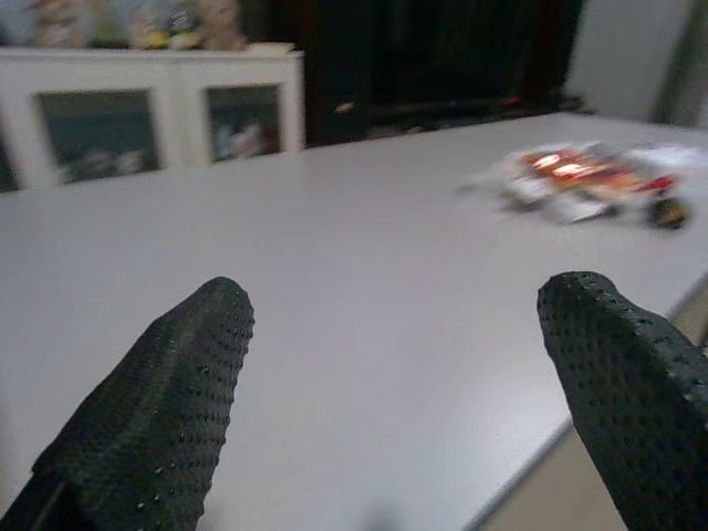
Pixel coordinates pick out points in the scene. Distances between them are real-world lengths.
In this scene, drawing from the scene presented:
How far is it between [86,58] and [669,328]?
1.139 meters

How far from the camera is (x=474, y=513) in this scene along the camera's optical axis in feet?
0.685

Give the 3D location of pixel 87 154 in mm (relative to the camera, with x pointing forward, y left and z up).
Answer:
(1027, 625, 248)

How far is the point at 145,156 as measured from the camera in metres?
1.116

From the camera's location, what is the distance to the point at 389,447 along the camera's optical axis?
0.786ft

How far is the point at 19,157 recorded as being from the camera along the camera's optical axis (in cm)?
91.3

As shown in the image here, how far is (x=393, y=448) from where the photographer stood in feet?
0.784

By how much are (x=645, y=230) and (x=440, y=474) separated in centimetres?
45.3

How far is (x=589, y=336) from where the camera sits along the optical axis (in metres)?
0.083

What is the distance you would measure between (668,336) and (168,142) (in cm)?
119.5

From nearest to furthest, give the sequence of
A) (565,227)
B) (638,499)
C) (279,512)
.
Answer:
(638,499), (279,512), (565,227)

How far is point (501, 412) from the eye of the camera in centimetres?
26.5

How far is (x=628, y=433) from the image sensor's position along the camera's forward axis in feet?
0.231

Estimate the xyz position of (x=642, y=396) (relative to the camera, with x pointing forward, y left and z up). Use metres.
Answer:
(0.068, -0.042, -0.020)

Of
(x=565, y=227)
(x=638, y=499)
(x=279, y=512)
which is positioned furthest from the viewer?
(x=565, y=227)

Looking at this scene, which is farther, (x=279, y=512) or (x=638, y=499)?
(x=279, y=512)

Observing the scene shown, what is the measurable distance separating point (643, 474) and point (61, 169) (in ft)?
3.929

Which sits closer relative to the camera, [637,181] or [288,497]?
[288,497]

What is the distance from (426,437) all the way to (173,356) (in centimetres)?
20.7

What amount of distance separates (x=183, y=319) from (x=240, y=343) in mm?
21

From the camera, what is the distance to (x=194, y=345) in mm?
72

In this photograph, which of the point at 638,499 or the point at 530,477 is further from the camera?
the point at 530,477

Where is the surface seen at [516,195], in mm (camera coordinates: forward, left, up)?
(650, -222, 97)
